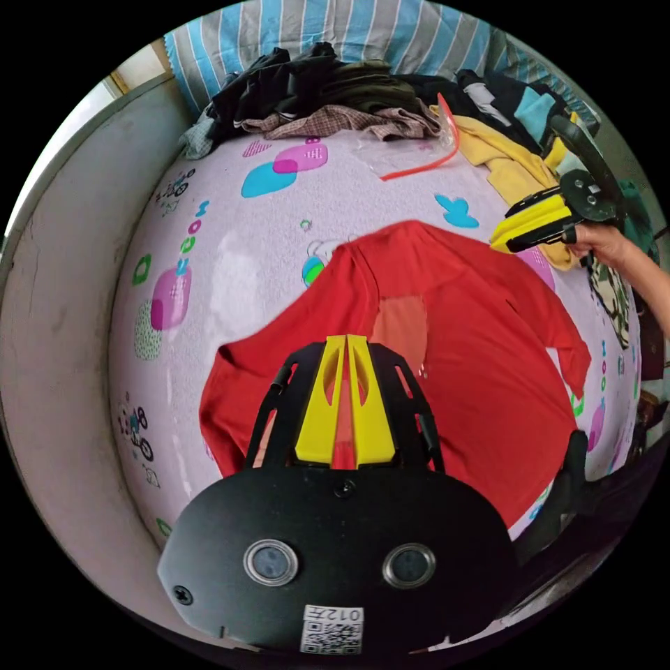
* **point (477, 247) distance to camera:** 23.7 cm
* **depth to point (192, 377):** 24.7 cm
* **sensor-to-point (277, 218) distance:** 27.0 cm
* **estimated depth of point (362, 450):** 6.3 cm
* **point (451, 409) camera depth:** 20.9 cm
* **true distance point (362, 450) to point (192, 377):** 29.2 cm
* **straight-line distance point (451, 409) to point (477, 247):** 24.2 cm
* **distance point (343, 319) to point (277, 218):** 20.1 cm
